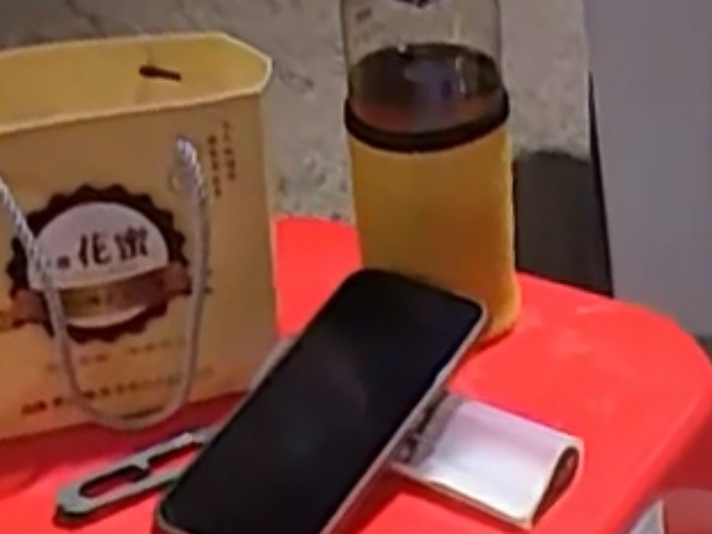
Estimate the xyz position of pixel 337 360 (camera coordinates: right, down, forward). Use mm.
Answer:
(-8, 42, 645)

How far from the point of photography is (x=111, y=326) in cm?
62.2

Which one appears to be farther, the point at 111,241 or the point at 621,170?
the point at 621,170

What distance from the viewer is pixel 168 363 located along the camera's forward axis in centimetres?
64.0

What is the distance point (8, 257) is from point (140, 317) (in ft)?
0.207

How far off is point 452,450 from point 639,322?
14.9 centimetres

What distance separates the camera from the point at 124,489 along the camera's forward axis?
605 mm

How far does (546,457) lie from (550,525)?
2.8 centimetres

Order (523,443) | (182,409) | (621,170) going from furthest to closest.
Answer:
(621,170) → (182,409) → (523,443)

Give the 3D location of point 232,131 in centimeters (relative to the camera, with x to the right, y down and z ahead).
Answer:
(-5.0, -5.5, 60.0)

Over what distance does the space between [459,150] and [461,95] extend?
26mm

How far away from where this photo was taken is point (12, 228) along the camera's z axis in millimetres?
580

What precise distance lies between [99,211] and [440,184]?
0.148 m

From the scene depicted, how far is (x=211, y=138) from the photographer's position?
0.598 meters

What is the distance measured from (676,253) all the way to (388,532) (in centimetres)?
78.8

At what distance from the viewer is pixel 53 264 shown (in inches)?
23.48

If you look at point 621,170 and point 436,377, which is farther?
point 621,170

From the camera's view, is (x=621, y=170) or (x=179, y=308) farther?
(x=621, y=170)

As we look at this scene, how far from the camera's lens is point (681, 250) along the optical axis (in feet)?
4.267

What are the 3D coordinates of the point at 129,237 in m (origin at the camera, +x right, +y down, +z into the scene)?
(-0.092, -0.012, 0.606)

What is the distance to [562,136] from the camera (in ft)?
5.969

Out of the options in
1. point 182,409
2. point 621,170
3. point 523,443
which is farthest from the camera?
point 621,170

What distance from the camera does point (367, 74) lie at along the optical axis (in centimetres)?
64.0
